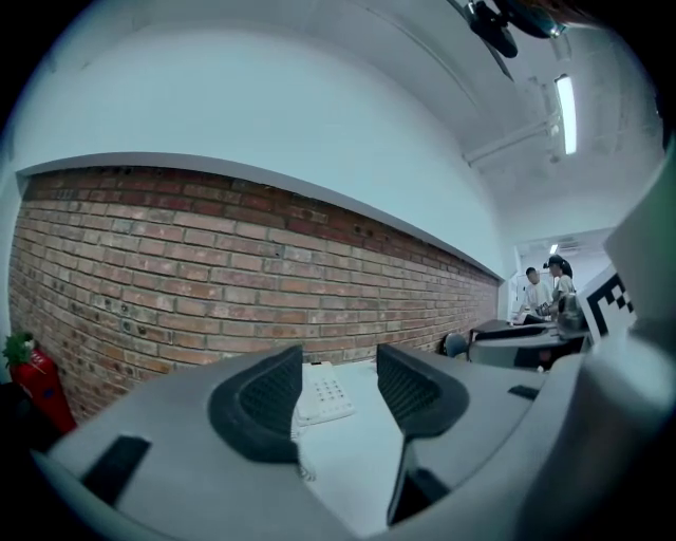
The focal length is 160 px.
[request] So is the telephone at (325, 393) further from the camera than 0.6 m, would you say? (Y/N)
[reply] N
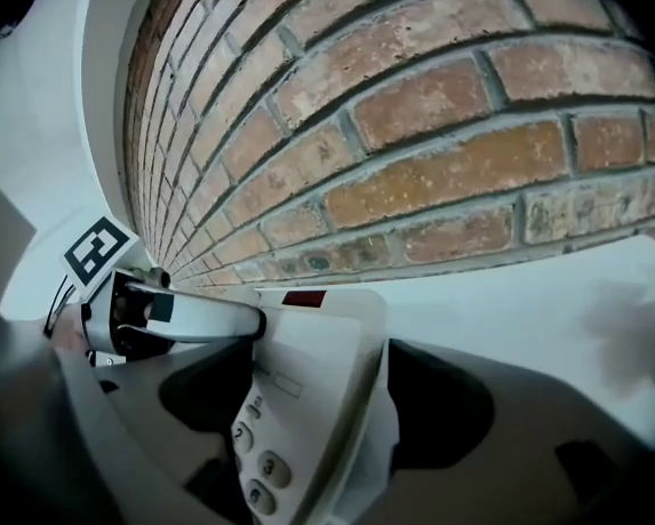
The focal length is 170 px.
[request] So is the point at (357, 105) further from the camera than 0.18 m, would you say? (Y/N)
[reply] N
